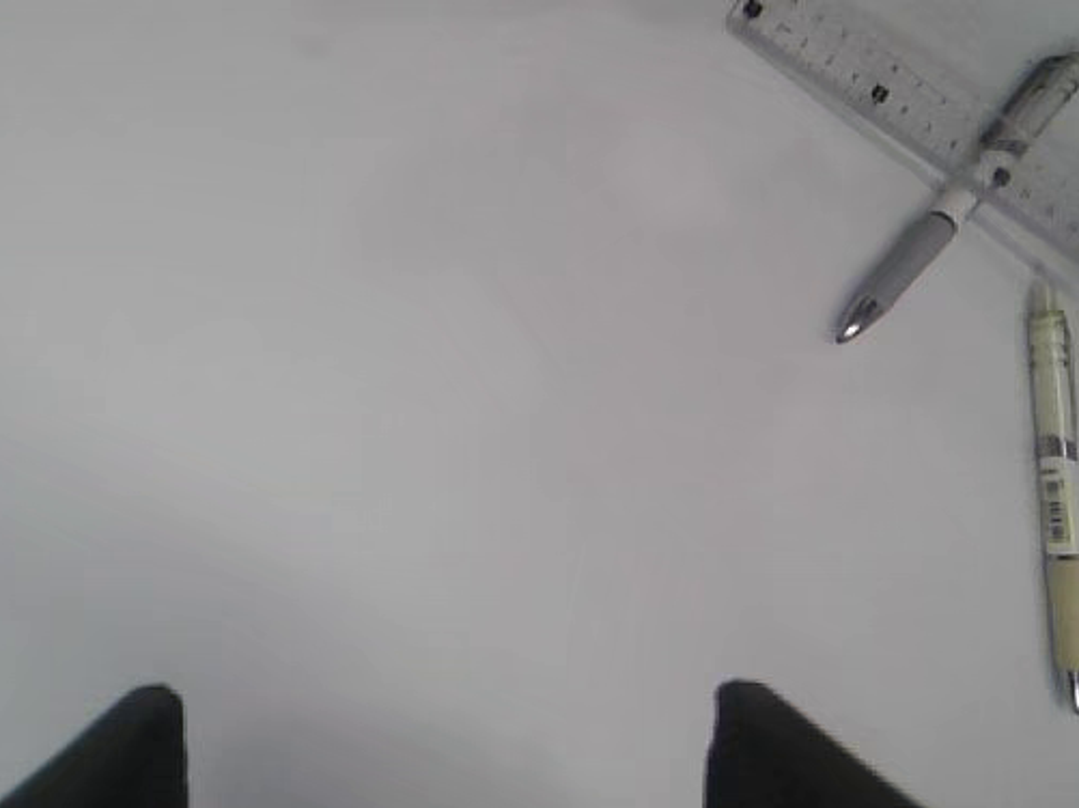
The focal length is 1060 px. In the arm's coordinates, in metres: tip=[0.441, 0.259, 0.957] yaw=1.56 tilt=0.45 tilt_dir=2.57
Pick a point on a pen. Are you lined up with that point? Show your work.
Pen: pixel (1062, 74)
Spot straight below the gripper: (277, 599)
Offset right in the image ≈ 0.255 m
Offset up in the image ≈ 0.170 m
Image right, in the arm's axes = (cos(yaw), sin(yaw)) = (cos(1.56), sin(1.56)) = (0.011, 1.000)
Image up, in the arm's axes = (-sin(yaw), cos(yaw)) = (-1.000, 0.011)
Move = offset right × image right + offset up × image up = 0.255 × (0.011, 1.000) + 0.170 × (-1.000, 0.011) = (-0.167, 0.257) m
Target = tip + move = (0.441, 0.259) + (-0.167, 0.257) = (0.274, 0.516) m
Length of the move = √((-0.167)² + 0.257²) = 0.306 m
Lined up (within 0.02 m)? 0.306 ≥ 0.02, so no
